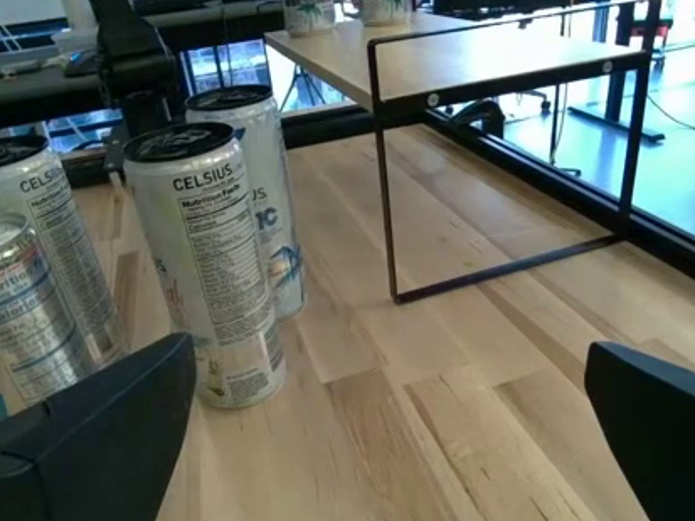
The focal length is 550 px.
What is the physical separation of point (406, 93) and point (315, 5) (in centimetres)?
33.3

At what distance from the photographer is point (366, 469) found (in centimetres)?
27.5

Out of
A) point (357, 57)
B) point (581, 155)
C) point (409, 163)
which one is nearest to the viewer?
point (357, 57)

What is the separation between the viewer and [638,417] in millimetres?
92

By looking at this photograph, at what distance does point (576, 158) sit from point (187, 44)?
2354mm

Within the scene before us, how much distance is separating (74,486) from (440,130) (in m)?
0.716

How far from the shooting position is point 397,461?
0.908 feet

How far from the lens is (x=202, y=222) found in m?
0.258

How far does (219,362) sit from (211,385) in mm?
21

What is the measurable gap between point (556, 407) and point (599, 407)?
0.211 meters

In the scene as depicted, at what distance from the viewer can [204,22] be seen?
106.4cm

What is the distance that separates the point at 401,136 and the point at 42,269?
0.554 m

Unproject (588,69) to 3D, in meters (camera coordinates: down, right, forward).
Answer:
(-0.126, 0.159, 0.359)

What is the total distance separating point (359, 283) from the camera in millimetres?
428

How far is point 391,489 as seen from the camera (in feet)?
0.861

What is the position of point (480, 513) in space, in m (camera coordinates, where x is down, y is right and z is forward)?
(0.116, 0.061, 0.247)

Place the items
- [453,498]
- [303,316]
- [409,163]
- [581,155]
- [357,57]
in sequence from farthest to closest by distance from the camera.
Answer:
1. [581,155]
2. [409,163]
3. [357,57]
4. [303,316]
5. [453,498]

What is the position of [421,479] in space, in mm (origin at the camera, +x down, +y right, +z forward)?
(108, 37, 266)

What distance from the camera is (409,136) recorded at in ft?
2.396

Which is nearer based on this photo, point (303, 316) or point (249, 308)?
point (249, 308)

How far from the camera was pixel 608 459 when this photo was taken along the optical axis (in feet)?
0.867

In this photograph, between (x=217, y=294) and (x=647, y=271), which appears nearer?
(x=217, y=294)

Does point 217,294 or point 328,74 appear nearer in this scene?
point 217,294
